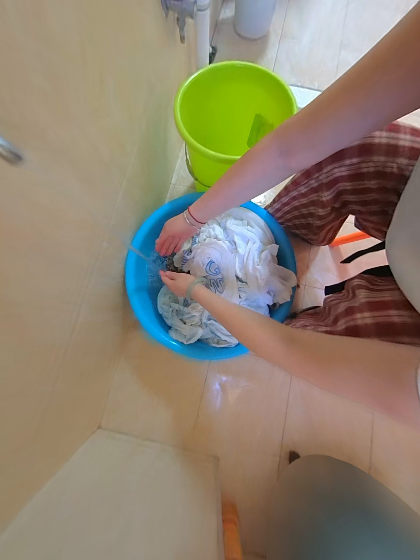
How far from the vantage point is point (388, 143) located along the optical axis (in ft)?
0.903

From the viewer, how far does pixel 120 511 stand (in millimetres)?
418

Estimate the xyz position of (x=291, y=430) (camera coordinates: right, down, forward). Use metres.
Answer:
(0.284, 0.528, 0.639)

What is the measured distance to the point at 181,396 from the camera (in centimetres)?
64.6

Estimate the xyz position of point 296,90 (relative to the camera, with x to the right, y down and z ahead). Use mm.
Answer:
(407, -892, 861)

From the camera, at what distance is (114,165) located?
40.0 centimetres

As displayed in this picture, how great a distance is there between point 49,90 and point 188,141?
0.918ft

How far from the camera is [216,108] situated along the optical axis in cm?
56.9

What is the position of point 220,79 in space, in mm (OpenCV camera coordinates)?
(30, -554, 505)

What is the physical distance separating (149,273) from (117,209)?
8.45 inches

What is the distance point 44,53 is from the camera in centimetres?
22.4

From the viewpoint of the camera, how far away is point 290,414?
67.9cm

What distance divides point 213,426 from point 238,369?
0.201 m

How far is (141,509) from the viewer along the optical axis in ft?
1.400

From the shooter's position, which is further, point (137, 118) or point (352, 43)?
point (352, 43)

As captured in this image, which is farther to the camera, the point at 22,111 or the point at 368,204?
the point at 368,204

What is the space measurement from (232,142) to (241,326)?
68.4cm

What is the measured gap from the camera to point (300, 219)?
53.9cm

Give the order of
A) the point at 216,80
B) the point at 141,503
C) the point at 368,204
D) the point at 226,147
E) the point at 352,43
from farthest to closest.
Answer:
1. the point at 352,43
2. the point at 226,147
3. the point at 216,80
4. the point at 141,503
5. the point at 368,204

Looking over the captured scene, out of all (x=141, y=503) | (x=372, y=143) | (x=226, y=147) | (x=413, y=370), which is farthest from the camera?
(x=226, y=147)

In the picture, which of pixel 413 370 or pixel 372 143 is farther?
pixel 372 143

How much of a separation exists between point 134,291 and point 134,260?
0.101 meters

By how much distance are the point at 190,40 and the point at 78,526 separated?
4.240ft
